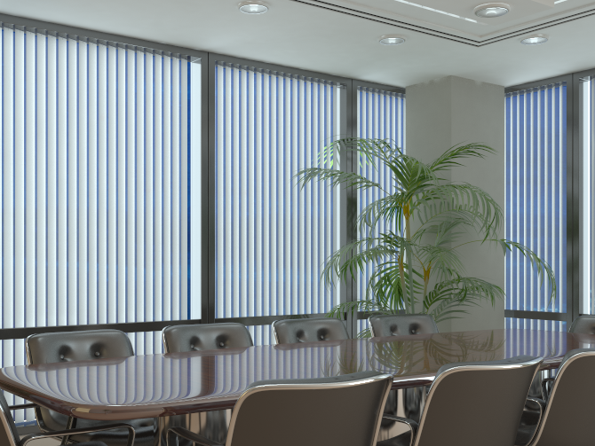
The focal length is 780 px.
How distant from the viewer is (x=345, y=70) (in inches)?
289

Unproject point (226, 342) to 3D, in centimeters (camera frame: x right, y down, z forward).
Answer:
(-46, 78, 506)

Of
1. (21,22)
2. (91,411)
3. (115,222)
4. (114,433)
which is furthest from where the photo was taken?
(115,222)

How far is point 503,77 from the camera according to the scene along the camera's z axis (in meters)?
7.67

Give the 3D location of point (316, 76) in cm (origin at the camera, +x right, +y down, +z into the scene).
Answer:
(18, -136, 739)

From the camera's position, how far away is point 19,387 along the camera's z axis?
10.4ft

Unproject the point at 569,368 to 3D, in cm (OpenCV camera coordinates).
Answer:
(123, 66, 356)

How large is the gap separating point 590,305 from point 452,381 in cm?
488

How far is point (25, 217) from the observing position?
5.80 m

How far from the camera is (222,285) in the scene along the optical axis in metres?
6.80

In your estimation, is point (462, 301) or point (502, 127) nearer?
point (462, 301)

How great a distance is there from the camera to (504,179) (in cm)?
820

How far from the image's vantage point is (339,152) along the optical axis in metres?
7.67

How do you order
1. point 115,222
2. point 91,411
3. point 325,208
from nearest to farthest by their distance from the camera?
point 91,411, point 115,222, point 325,208

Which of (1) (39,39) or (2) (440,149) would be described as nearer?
(1) (39,39)

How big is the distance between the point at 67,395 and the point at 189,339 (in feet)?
6.49

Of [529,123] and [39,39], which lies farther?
[529,123]

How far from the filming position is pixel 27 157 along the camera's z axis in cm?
579

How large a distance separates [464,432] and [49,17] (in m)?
4.29

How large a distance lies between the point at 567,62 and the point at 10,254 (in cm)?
501

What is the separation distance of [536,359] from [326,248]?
14.5 feet

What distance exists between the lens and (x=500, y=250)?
312 inches

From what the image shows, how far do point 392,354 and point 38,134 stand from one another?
10.6 ft
